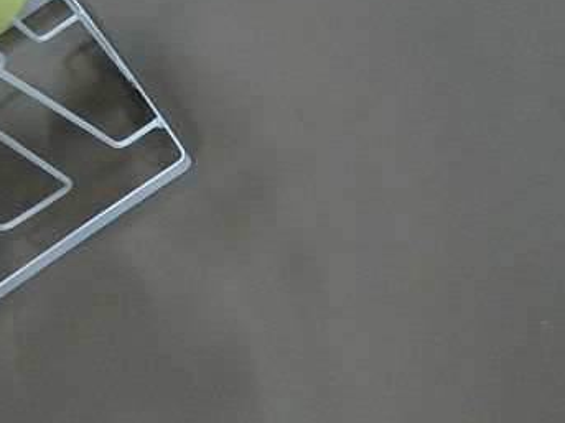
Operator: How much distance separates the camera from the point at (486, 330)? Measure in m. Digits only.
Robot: 0.381
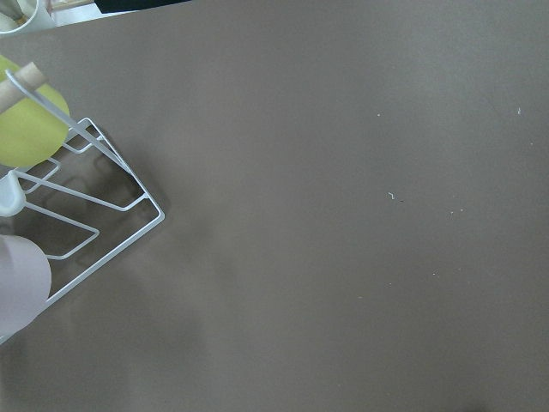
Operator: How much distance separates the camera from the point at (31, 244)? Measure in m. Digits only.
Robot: 0.302
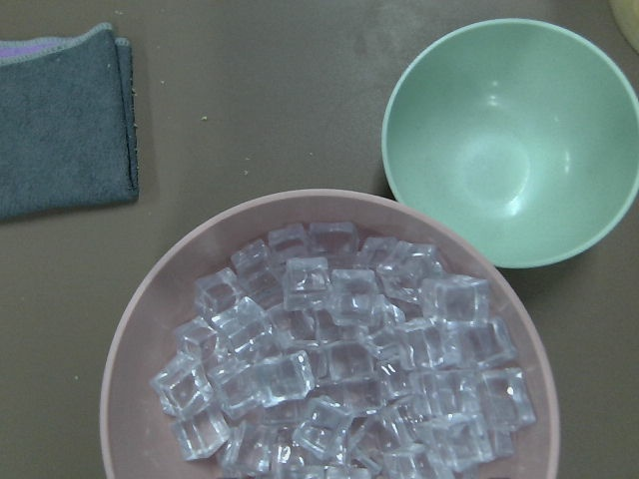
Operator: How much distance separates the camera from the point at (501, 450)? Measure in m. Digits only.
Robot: 0.211
